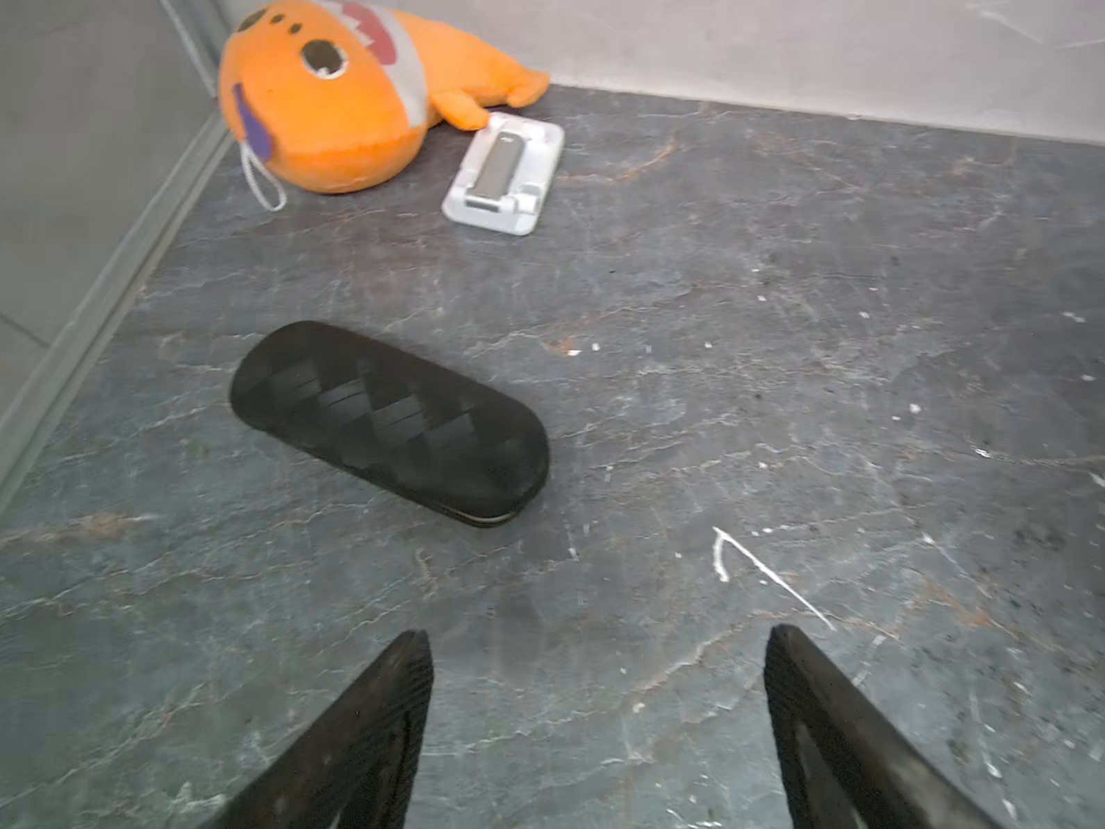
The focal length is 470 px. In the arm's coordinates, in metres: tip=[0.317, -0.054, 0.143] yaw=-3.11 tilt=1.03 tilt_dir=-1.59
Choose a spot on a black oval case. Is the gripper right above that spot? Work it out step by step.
Black oval case: pixel (389, 421)
Where the gripper would land: (575, 686)
Gap right in the picture ≈ -0.089 m
Gap up in the picture ≈ 0.098 m
Picture right, in the arm's axes = (cos(yaw), sin(yaw)) = (cos(-3.11), sin(-3.11)) = (-1.000, -0.032)
Picture up, in the arm's axes = (-sin(yaw), cos(yaw)) = (0.032, -1.000)
Move = gap right × picture right + gap up × picture up = -0.089 × (-1.000, -0.032) + 0.098 × (0.032, -1.000) = (0.092, -0.095) m
New position = tip + move = (0.317, -0.054) + (0.092, -0.095) = (0.409, -0.149) m
Distance to move = √(0.092² + (-0.095)²) = 0.132 m
Lined up (within 0.02 m)? 0.132 ≥ 0.02, so no
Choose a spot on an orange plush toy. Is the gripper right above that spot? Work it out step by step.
Orange plush toy: pixel (323, 109)
Where the gripper would land: (575, 686)
Gap right in the picture ≈ -0.150 m
Gap up in the picture ≈ 0.260 m
Picture right, in the arm's axes = (cos(yaw), sin(yaw)) = (cos(-3.11), sin(-3.11)) = (-1.000, -0.032)
Picture up, in the arm's axes = (-sin(yaw), cos(yaw)) = (0.032, -1.000)
Move = gap right × picture right + gap up × picture up = -0.150 × (-1.000, -0.032) + 0.260 × (0.032, -1.000) = (0.158, -0.255) m
New position = tip + move = (0.317, -0.054) + (0.158, -0.255) = (0.475, -0.309) m
Distance to move = √(0.158² + (-0.255)²) = 0.300 m
Lined up (within 0.02 m)? 0.300 ≥ 0.02, so no
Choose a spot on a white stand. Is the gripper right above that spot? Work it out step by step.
White stand: pixel (507, 171)
Where the gripper would land: (575, 686)
Gap right in the picture ≈ -0.054 m
Gap up in the picture ≈ 0.289 m
Picture right, in the arm's axes = (cos(yaw), sin(yaw)) = (cos(-3.11), sin(-3.11)) = (-1.000, -0.032)
Picture up, in the arm's axes = (-sin(yaw), cos(yaw)) = (0.032, -1.000)
Move = gap right × picture right + gap up × picture up = -0.054 × (-1.000, -0.032) + 0.289 × (0.032, -1.000) = (0.063, -0.287) m
New position = tip + move = (0.317, -0.054) + (0.063, -0.287) = (0.380, -0.341) m
Distance to move = √(0.063² + (-0.287)²) = 0.294 m
Lined up (within 0.02 m)? 0.294 ≥ 0.02, so no
